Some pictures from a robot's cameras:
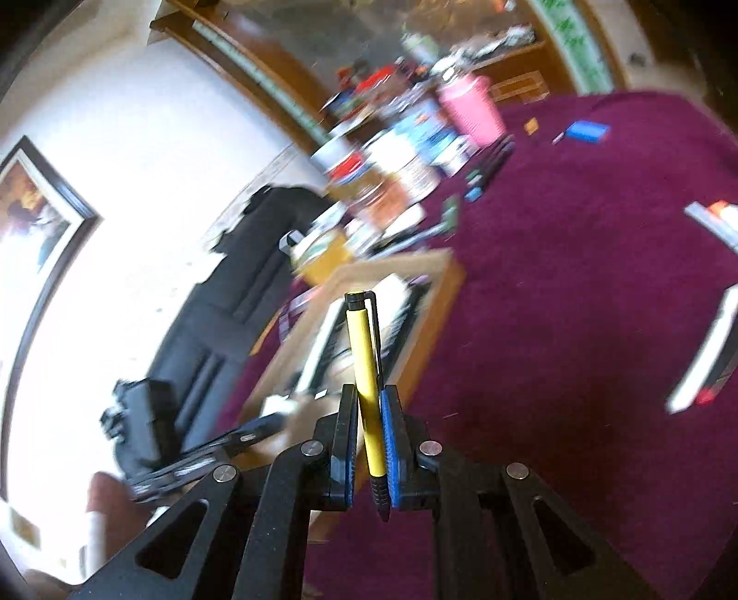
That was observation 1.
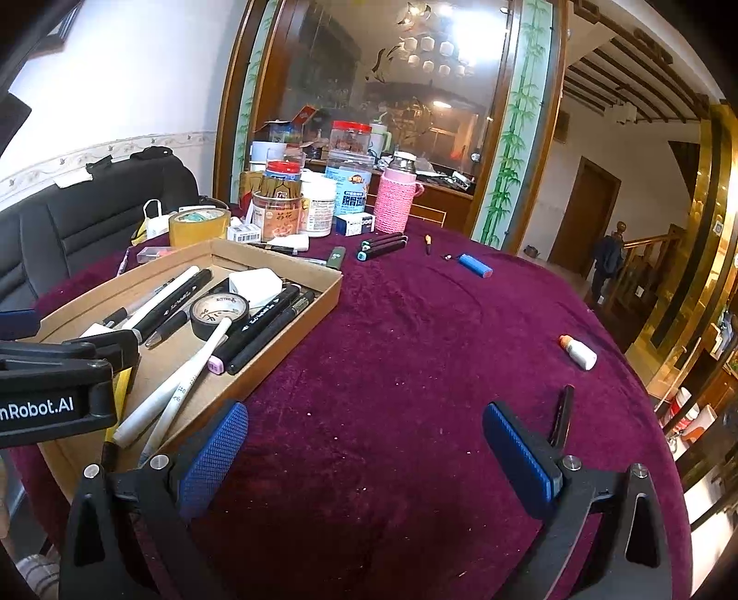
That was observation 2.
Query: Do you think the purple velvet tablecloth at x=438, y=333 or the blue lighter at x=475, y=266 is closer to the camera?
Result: It's the purple velvet tablecloth.
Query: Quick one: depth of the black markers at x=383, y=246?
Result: Somewhere near 0.495 meters.
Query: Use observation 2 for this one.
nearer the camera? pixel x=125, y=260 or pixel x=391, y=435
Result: Pixel x=391, y=435 is in front.
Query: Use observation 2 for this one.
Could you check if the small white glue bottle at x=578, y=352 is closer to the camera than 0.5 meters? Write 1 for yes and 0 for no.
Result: 1
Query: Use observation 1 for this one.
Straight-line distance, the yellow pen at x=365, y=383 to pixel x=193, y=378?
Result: Roughly 1.256 meters in a straight line.
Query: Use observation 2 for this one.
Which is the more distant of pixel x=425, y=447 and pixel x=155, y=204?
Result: Farther: pixel x=155, y=204
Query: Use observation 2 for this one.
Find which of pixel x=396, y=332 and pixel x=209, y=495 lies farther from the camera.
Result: That's pixel x=396, y=332.
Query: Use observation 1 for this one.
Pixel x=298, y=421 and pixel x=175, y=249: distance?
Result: Just about 1.444 meters.
